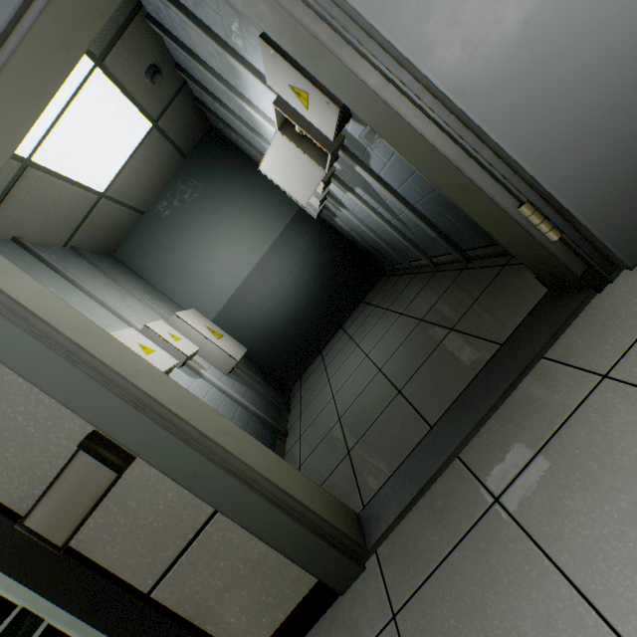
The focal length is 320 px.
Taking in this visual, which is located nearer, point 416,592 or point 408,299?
point 416,592

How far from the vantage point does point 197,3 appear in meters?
1.99

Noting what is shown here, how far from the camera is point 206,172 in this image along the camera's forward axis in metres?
4.62

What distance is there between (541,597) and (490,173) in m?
1.23

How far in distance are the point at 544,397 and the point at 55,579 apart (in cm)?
191

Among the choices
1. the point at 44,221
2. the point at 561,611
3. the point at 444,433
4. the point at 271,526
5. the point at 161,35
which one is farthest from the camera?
the point at 44,221

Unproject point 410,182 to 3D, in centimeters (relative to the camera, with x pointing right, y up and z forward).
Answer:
(60, 88, 207)

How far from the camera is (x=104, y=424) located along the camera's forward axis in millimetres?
1139

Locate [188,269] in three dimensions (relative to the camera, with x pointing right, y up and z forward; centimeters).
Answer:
(-194, 74, 475)

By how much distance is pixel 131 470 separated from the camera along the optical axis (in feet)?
3.92

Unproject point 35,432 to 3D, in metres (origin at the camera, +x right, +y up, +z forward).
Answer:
(-1.03, -0.42, 1.16)

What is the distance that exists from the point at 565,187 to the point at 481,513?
109cm

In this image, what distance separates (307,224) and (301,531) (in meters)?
4.19

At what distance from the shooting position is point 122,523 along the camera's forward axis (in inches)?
47.9

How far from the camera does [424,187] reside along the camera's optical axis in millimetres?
2008

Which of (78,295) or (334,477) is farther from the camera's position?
(78,295)

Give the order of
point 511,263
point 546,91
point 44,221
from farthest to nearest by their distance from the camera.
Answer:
point 44,221 > point 511,263 > point 546,91

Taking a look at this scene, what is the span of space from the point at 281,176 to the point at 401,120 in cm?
175

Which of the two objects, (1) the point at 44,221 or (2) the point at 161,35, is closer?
(2) the point at 161,35

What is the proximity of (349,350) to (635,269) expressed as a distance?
2.64m

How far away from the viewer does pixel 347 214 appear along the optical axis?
353 cm

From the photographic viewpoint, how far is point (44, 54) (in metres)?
1.09

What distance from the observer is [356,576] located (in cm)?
126
